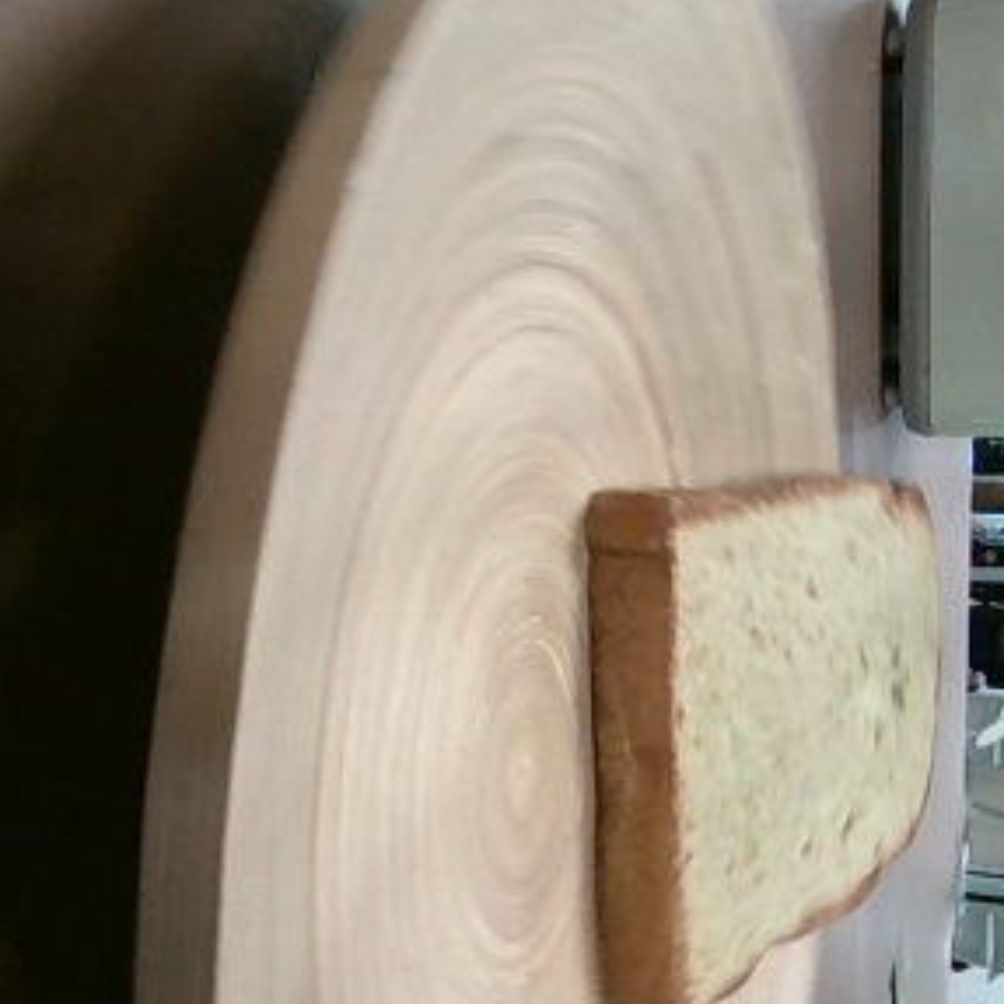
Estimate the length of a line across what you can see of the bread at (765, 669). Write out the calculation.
Real size ≈ 11.1 cm
Endpoints: (760, 485), (773, 947)
Size in pixels = sqrt((773 - 760)^2 + (947 - 485)^2) = 462 px
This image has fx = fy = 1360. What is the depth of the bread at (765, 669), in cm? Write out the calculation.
Distance from the camera = focal length * real size / size in pixels = 1360 * 11.1 / 462 = 32.7 cm
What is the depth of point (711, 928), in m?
0.292
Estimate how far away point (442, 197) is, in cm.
18.1
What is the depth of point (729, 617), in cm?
28.5
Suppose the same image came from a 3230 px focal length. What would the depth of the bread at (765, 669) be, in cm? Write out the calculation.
Distance from the camera = focal length * real size / size in pixels = 3230 * 11.1 / 462 = 77.6 cm
